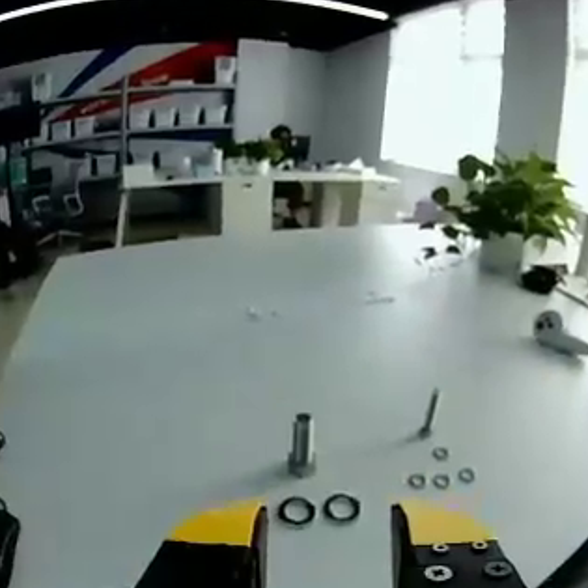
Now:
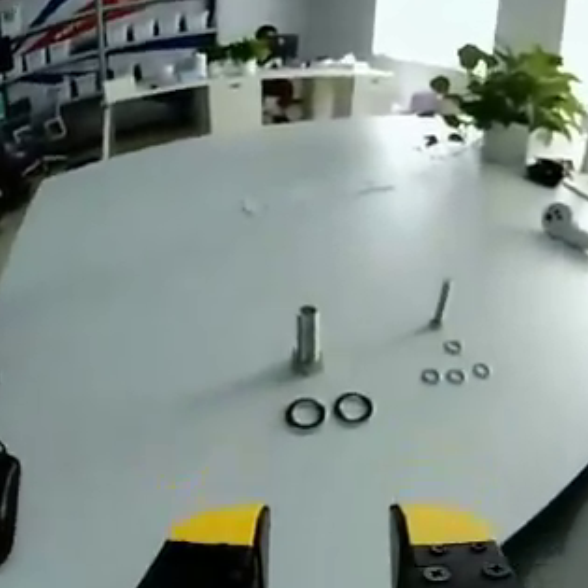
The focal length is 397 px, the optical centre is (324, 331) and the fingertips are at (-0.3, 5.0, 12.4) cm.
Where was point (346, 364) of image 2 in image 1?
[337, 468]
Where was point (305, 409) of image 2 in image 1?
[296, 507]
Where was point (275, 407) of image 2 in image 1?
[268, 504]
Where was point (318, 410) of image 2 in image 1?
[308, 508]
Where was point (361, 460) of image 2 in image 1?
[348, 556]
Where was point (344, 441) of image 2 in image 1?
[332, 538]
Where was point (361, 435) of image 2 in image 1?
[348, 533]
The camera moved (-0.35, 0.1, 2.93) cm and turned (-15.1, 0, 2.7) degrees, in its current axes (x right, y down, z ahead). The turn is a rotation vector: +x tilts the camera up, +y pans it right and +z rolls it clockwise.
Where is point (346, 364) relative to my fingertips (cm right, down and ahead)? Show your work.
In image 1: (337, 468)
Lens distortion: small
Without the rotation = (337, 468) rotated by (15.1, 0, -2.7) degrees = (340, 358)
Parallax in x = 340 - 346 = -6 px, too small to triangulate
Estimated depth: about 38.0 cm
Right of the camera = (x - centre x) * depth / focal length = (346 - 324) * 38.0 / 397 = 2.1 cm
Down from the camera = (y - centre y) * depth / focal length = (364 - 331) * 38.0 / 397 = 3.2 cm
From the fingertips = (right, down, depth) - fingertips = (2.1, 3.2, 38.0) - (-0.3, 5.0, 12.4) = (2.4, -1.8, 25.6) cm
Would closing now pinch that exact spot? no
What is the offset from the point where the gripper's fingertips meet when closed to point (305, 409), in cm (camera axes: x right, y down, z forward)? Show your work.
In image 1: (296, 507)
Lens distortion: too large to triangulate
Estimated depth: about 34.0 cm
Right of the camera = (x - centre x) * depth / focal length = (305 - 324) * 34.0 / 397 = -1.6 cm
Down from the camera = (y - centre y) * depth / focal length = (409 - 331) * 34.0 / 397 = 6.7 cm
From the fingertips = (right, down, depth) - fingertips = (-1.6, 6.7, 34.0) - (-0.3, 5.0, 12.4) = (-1.3, 1.7, 21.6) cm
Would closing now pinch that exact spot? no
